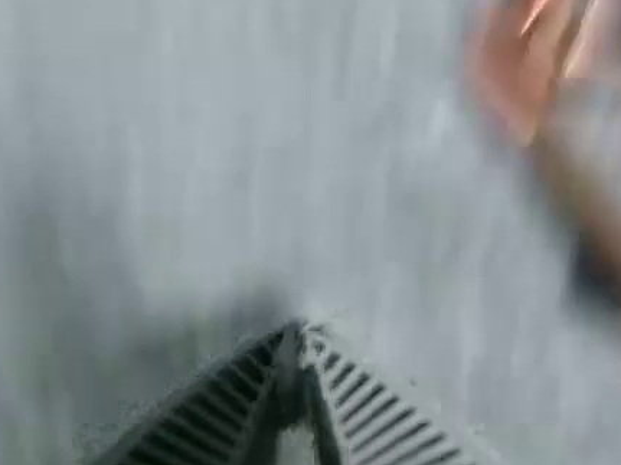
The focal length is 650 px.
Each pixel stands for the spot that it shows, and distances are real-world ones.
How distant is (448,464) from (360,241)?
0.088 meters

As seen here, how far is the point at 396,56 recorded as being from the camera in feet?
0.598

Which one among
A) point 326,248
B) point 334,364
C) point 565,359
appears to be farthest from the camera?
point 326,248

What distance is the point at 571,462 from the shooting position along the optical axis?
138 millimetres

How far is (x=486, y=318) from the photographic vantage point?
153 millimetres

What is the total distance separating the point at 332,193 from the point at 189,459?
0.315 feet

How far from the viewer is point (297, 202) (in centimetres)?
17.8

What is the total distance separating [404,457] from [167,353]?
101mm

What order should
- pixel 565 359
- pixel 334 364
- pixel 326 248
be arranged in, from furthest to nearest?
pixel 326 248
pixel 565 359
pixel 334 364

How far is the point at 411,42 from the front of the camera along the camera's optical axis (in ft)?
0.598

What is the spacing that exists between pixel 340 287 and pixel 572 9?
9.0 cm

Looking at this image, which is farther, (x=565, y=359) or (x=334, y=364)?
(x=565, y=359)

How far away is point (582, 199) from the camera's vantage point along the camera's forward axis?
0.151m

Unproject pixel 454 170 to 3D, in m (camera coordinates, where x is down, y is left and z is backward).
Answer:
(-0.016, -0.037, -0.167)

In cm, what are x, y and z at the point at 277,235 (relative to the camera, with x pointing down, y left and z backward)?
(0.1, 0.9, -17.7)

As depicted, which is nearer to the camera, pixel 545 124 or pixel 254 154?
pixel 545 124

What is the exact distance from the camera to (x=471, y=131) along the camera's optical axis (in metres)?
0.169

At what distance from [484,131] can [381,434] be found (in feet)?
0.325

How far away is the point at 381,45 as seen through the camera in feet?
0.607

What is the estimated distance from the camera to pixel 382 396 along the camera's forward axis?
0.333 feet

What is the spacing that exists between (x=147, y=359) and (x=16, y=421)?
0.042 metres

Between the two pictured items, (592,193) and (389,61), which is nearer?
(592,193)

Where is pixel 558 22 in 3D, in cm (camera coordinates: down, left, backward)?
(-5.2, -6.2, -16.1)
